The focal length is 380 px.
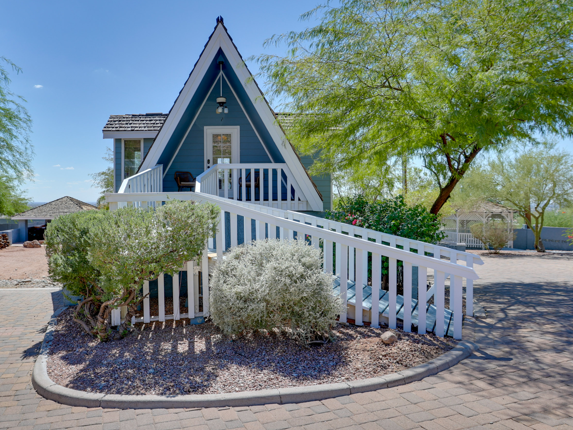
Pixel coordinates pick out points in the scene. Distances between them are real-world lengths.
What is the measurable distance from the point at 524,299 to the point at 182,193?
6691 millimetres

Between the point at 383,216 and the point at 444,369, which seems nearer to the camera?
the point at 444,369

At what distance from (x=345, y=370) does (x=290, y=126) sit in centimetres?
690

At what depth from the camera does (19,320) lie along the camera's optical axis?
19.8 ft

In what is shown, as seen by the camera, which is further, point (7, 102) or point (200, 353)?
point (7, 102)

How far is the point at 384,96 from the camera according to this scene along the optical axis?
833 centimetres

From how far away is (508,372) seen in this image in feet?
14.2

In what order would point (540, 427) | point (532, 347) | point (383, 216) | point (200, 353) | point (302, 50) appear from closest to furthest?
point (540, 427), point (200, 353), point (532, 347), point (383, 216), point (302, 50)

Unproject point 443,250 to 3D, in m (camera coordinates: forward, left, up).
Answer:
(5.95, -2.13, -0.48)

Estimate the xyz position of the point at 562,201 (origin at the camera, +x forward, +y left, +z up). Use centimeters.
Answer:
(2850, -1732, 95)

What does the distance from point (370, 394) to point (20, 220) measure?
41.5 meters

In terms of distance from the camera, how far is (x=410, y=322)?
16.9ft

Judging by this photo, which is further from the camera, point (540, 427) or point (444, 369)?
point (444, 369)

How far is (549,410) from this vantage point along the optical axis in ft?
11.7

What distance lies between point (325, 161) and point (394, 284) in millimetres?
5228

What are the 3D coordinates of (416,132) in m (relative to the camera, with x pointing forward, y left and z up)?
(8.34, -2.53, 1.69)

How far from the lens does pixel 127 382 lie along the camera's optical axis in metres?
3.56

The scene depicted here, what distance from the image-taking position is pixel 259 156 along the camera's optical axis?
11.4m

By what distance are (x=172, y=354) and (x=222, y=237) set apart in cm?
174

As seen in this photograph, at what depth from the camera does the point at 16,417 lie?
9.66 ft

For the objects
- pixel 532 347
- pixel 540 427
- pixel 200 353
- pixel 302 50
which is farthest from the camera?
pixel 302 50

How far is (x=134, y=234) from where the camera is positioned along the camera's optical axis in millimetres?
4340

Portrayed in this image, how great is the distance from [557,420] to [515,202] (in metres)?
27.2
